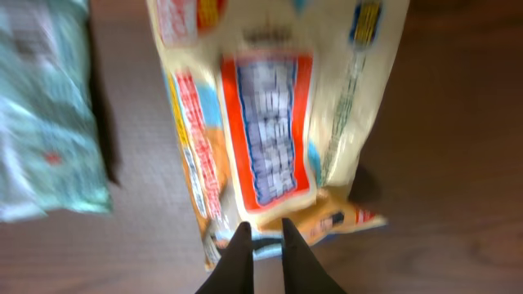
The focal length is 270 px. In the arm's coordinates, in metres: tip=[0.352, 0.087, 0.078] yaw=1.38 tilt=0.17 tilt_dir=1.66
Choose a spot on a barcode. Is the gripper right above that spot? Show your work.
Barcode: at (28, 13)
Spot straight below the gripper: (237, 148)
Offset right in the picture ≈ -0.090 m
Offset up in the picture ≈ 0.078 m
Picture right, in the arm's axes = (cos(yaw), sin(yaw)) = (cos(1.38), sin(1.38)) = (0.190, 0.982)
Picture up, in the arm's axes = (-sin(yaw), cos(yaw)) = (-0.982, 0.190)
Move = offset right * picture right + offset up * picture up = -0.090 * (0.190, 0.982) + 0.078 * (-0.982, 0.190) = (-0.094, -0.074) m
Target = tip + move = (0.352, 0.087) + (-0.094, -0.074) = (0.258, 0.013) m
Length of the move = sqrt((-0.094)^2 + (-0.074)^2) = 0.120 m
Lined up (within 0.02 m)? 0.120 >= 0.02, so no
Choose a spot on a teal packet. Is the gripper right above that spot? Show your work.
Teal packet: at (53, 179)
Spot straight below the gripper: (237, 148)
Offset right in the picture ≈ -0.094 m
Offset up in the picture ≈ 0.004 m
Picture right, in the arm's axes = (cos(yaw), sin(yaw)) = (cos(1.38), sin(1.38)) = (0.190, 0.982)
Picture up, in the arm's axes = (-sin(yaw), cos(yaw)) = (-0.982, 0.190)
Move = offset right * picture right + offset up * picture up = -0.094 * (0.190, 0.982) + 0.004 * (-0.982, 0.190) = (-0.022, -0.092) m
Target = tip + move = (0.352, 0.087) + (-0.022, -0.092) = (0.330, -0.005) m
Length of the move = sqrt((-0.022)^2 + (-0.092)^2) = 0.095 m
Lined up (within 0.02 m)? 0.095 >= 0.02, so no
